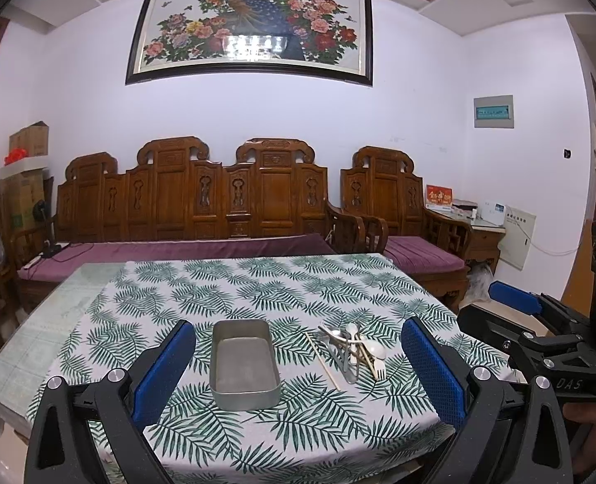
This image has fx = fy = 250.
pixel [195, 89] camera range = 1.40m
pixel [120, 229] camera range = 1.44m
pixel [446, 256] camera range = 1.38m
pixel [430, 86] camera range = 1.66m
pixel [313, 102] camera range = 1.58m
